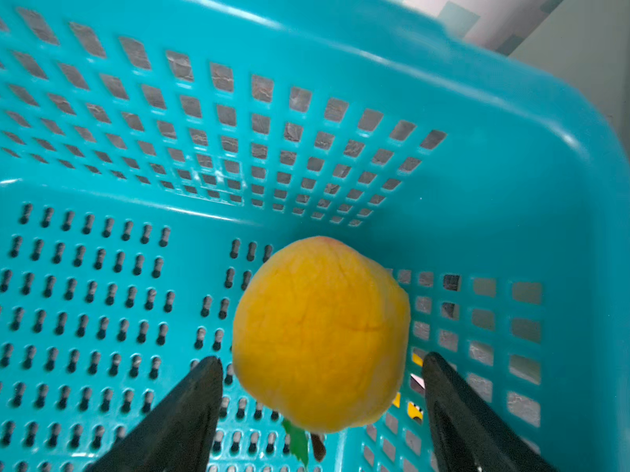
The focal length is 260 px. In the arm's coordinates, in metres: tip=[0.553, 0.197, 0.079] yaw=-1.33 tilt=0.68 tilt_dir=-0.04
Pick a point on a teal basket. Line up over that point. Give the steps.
Teal basket: at (167, 136)
Going straight down, the gripper lands at: (322, 379)
Gap right in the picture: about -0.060 m
Gap up in the picture: about 0.082 m
Picture right, in the arm's axes = (cos(yaw), sin(yaw)) = (cos(-1.33), sin(-1.33)) = (0.238, -0.971)
Picture up, in the arm's axes = (-sin(yaw), cos(yaw)) = (0.971, 0.238)
Move = gap right * picture right + gap up * picture up = -0.060 * (0.238, -0.971) + 0.082 * (0.971, 0.238) = (0.065, 0.078) m
New position = tip + move = (0.553, 0.197) + (0.065, 0.078) = (0.618, 0.275) m
Length of the move = sqrt(0.065^2 + 0.078^2) = 0.102 m
Lined up already (within 0.02 m)? 0.102 >= 0.02, so no
